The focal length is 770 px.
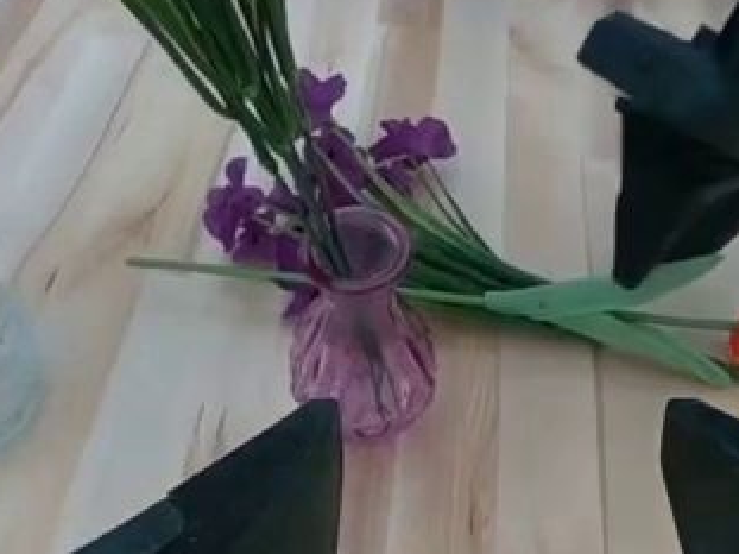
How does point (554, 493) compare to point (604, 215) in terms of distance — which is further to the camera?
point (604, 215)

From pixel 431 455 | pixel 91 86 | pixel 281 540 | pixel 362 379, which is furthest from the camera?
pixel 91 86

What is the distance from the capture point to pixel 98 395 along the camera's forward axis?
350mm

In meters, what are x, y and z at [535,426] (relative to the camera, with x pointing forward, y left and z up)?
(0.336, -0.074, -0.067)

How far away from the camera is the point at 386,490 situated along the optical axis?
31.9cm

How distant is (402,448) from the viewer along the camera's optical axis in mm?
332

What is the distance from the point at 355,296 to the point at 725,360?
0.20 m

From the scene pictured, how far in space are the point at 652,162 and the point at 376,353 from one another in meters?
0.13

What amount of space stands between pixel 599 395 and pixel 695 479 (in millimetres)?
264

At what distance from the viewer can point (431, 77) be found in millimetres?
486

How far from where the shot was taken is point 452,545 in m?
0.30

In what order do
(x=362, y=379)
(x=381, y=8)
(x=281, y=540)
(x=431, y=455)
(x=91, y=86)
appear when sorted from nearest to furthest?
1. (x=281, y=540)
2. (x=362, y=379)
3. (x=431, y=455)
4. (x=91, y=86)
5. (x=381, y=8)

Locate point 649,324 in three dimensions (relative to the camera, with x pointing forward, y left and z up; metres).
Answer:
(0.351, -0.132, -0.022)

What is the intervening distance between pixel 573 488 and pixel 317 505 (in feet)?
0.83

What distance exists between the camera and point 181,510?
72 mm

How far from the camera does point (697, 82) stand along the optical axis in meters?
0.23

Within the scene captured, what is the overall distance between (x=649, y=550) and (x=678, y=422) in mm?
235

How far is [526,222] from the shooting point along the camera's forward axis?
411 mm

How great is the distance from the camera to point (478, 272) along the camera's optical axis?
36.6cm

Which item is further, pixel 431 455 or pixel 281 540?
pixel 431 455

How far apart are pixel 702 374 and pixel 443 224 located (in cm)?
14.3

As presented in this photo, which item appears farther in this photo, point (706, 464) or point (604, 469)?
point (604, 469)

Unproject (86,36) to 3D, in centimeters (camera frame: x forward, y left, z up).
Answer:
(51.0, 17.8, 15.2)
